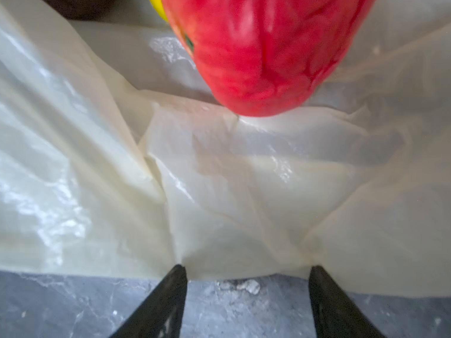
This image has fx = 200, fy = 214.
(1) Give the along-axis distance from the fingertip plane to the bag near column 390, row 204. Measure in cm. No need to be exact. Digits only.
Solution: 3
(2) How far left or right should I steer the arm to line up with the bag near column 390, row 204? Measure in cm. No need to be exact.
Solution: 8 to the right
